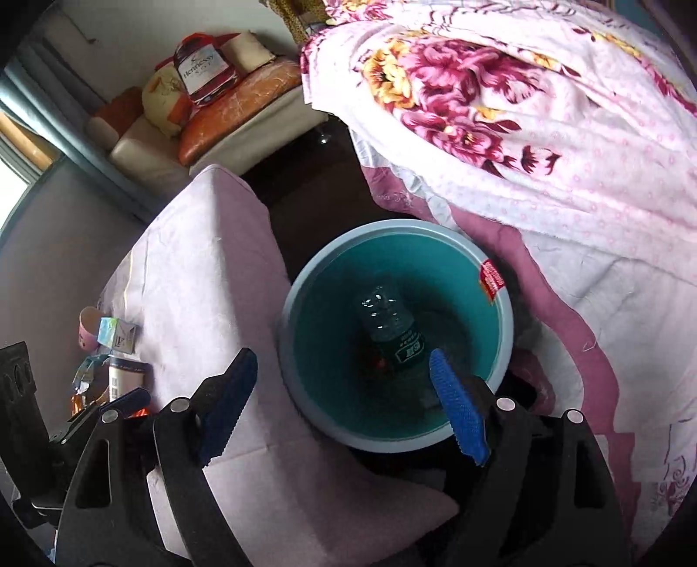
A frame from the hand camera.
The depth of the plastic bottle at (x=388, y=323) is 34.5 centimetres.
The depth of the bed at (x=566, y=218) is 12.8 centimetres.
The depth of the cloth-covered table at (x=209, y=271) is 29.1 centimetres.
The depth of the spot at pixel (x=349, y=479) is 22.3 centimetres.
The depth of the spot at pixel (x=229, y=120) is 85.5 centimetres.
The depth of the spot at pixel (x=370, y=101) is 29.4 centimetres.
